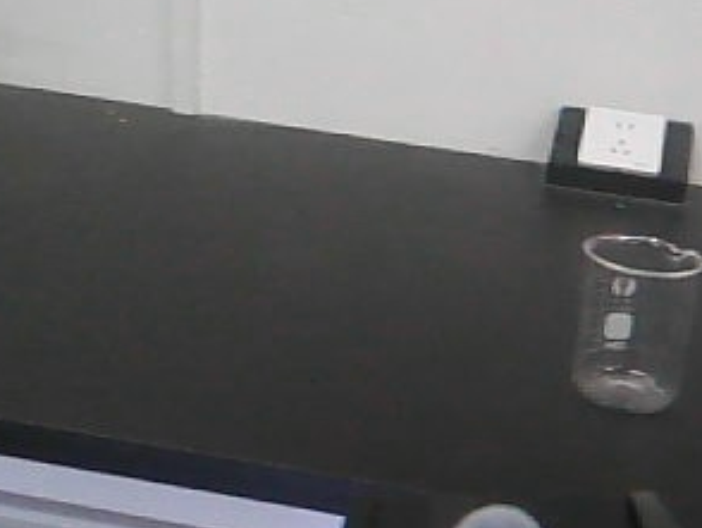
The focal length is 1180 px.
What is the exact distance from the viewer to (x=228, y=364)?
29.95 inches

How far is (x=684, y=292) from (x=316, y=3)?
735mm

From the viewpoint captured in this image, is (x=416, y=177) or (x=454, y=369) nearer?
(x=454, y=369)

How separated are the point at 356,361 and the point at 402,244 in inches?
9.67

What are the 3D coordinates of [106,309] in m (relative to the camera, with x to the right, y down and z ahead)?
(-0.165, 0.031, 0.835)

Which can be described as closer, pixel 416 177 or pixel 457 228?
pixel 457 228

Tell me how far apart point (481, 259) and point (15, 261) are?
1.179ft

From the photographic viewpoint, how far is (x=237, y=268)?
0.93 meters

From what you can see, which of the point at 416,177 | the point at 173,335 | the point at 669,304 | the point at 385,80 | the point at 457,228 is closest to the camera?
the point at 669,304

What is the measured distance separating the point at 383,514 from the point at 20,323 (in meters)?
0.72

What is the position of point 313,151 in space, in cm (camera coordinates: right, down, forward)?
(-3.8, -12.0, 126.9)

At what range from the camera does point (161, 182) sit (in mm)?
1122

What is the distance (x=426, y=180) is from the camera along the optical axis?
1193mm

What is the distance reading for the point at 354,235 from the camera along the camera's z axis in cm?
101.5

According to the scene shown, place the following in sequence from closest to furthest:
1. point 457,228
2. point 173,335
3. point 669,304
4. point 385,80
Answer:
point 669,304
point 173,335
point 457,228
point 385,80

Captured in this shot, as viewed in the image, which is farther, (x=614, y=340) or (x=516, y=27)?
(x=516, y=27)

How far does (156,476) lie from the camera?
0.67 metres

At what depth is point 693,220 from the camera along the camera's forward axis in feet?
3.69

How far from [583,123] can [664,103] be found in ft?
0.30

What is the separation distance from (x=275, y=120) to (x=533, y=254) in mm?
470

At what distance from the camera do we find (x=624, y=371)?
2.326 feet

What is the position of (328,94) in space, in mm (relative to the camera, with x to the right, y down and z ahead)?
(-25, -192, 1343)

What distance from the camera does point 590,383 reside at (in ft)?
2.38
